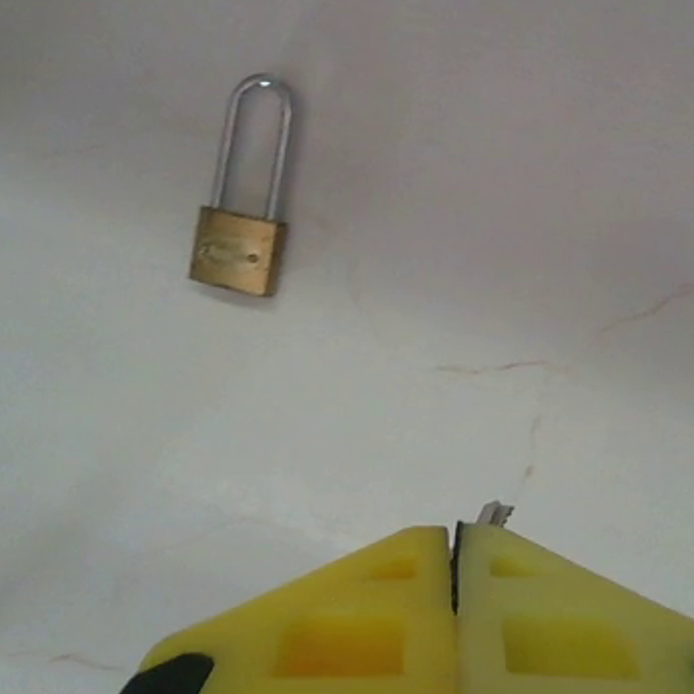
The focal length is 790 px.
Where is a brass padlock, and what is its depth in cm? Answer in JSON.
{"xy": [237, 251], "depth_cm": 26.3}
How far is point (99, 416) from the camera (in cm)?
29.0
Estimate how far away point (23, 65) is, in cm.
29.1
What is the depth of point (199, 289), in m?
0.278
